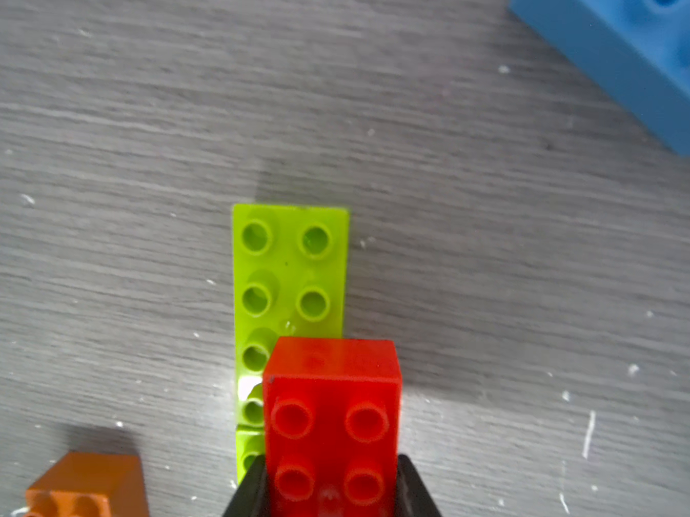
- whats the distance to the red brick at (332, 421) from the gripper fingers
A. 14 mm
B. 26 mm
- B.
